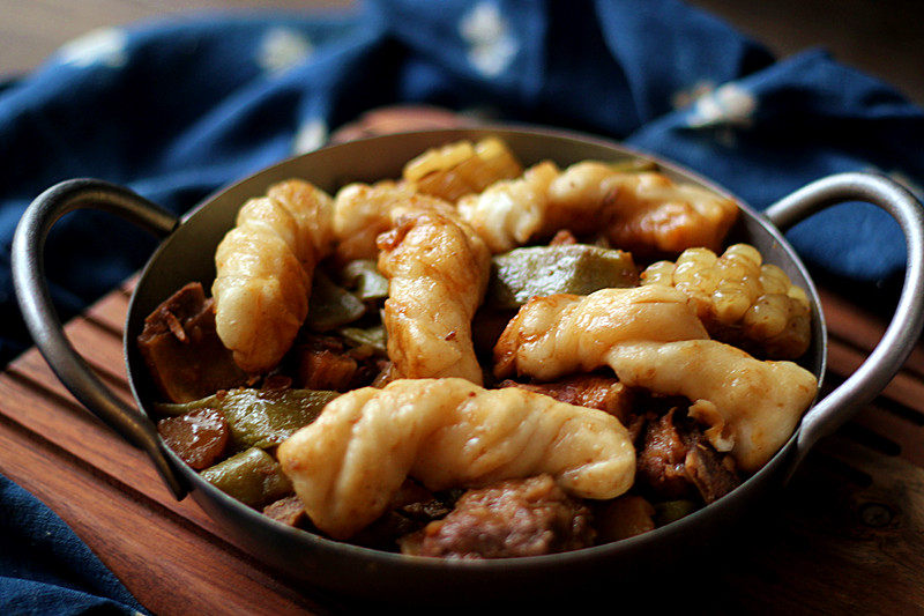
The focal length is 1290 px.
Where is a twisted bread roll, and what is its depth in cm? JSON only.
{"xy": [447, 447], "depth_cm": 35.3}
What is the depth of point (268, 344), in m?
0.390
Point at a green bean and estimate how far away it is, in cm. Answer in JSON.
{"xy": [259, 414], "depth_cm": 38.8}
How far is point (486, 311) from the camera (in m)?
0.413
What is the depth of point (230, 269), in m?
0.392
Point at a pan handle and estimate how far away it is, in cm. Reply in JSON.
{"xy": [50, 320], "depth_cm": 35.8}
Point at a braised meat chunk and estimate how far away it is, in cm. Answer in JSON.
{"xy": [507, 524], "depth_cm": 34.5}
